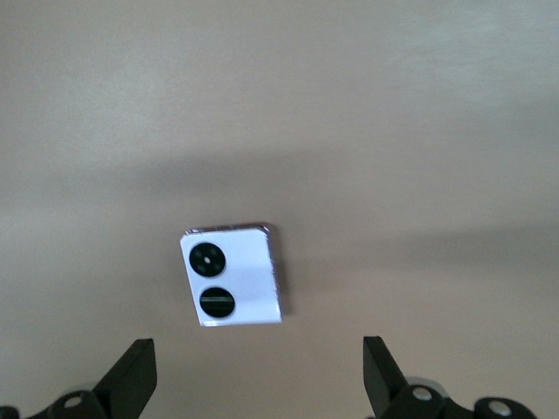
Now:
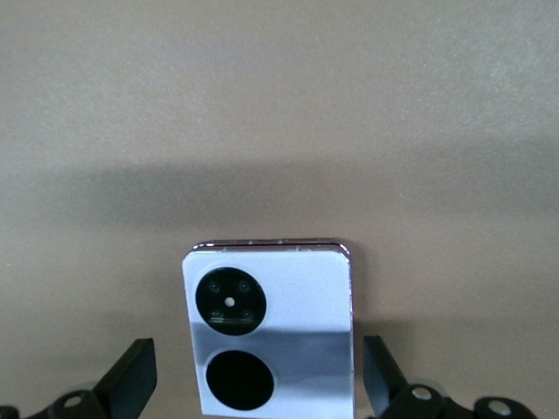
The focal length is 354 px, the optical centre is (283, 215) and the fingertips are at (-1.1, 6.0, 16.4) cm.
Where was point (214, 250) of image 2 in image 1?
[196, 233]
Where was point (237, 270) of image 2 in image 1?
[209, 244]
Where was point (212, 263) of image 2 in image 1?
[196, 240]
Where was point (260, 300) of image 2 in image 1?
[222, 258]
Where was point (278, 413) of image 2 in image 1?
[241, 316]
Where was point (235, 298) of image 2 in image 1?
[210, 258]
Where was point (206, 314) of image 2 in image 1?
[195, 268]
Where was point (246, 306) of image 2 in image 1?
[216, 262]
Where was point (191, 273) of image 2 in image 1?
[185, 247]
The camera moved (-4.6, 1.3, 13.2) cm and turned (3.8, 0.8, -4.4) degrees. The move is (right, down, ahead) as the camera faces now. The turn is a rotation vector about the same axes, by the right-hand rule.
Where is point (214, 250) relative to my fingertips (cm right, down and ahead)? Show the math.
In image 1: (196, 233)
Lens distortion: small
Without the rotation = (196, 233) rotated by (-3.8, -0.8, 4.4) degrees = (188, 250)
Disparity in x = 188 - 214 = -26 px
Pixels from centre = 188 - 283 = -95 px
Depth = (focal length * move right - pixels from centre * move ahead) / disparity = (354 * (-4.6) - (-95) * 13.2) / (-26) = (-1628.4 - (-1254)) / (-26) = -374.4 / (-26) = 14.4 cm
Right of the camera = (x - centre x) * depth / focal length = (214 - 283) * 14.4 / 354 = -2.8 cm
Down from the camera = (y - centre y) * depth / focal length = (250 - 215) * 14.4 / 354 = 1.4 cm
From the fingertips = (right, down, depth) - fingertips = (-2.8, 1.4, 14.4) - (-1.1, 6.0, 16.4) = (-1.7, -4.6, -2.0) cm
Between the fingers? no
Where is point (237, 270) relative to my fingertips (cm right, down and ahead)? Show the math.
In image 1: (209, 244)
Lens distortion: small
Without the rotation = (209, 244) rotated by (-3.8, -0.8, 4.4) degrees = (200, 262)
Disparity in x = 200 - 237 = -37 px
Pixels from centre = 200 - 283 = -83 px
Depth = (focal length * move right - pixels from centre * move ahead) / disparity = (354 * (-4.6) - (-83) * 13.2) / (-37) = (-1628.4 - (-1095.6)) / (-37) = -532.8 / (-37) = 14.4 cm
Right of the camera = (x - centre x) * depth / focal length = (237 - 283) * 14.4 / 354 = -1.9 cm
Down from the camera = (y - centre y) * depth / focal length = (270 - 215) * 14.4 / 354 = 2.2 cm
From the fingertips = (right, down, depth) - fingertips = (-1.9, 2.2, 14.4) - (-1.1, 6.0, 16.4) = (-0.8, -3.8, -2.0) cm
Between the fingers? no
